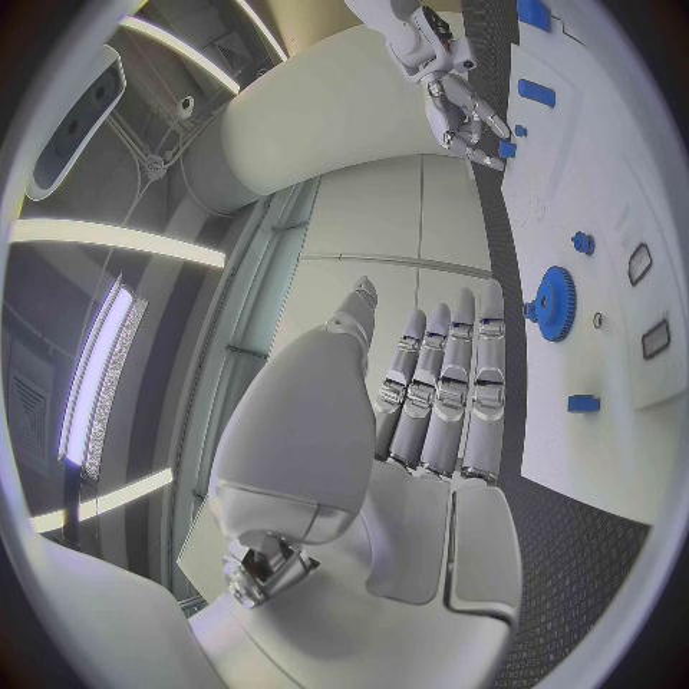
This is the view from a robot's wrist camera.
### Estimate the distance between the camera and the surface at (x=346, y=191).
Its depth is about 4.6 ft.

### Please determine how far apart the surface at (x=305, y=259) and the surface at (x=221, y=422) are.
Somewhere around 5.4 ft.

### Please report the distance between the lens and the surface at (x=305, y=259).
Looks like 4.5 ft.

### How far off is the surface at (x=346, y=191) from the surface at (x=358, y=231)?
About 1.3 ft, straight-line.

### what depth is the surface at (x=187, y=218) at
I'd estimate 4.8 ft.

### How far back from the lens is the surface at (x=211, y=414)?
6.0 ft from the camera.

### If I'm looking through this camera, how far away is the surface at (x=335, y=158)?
I'd estimate 4.1 ft.

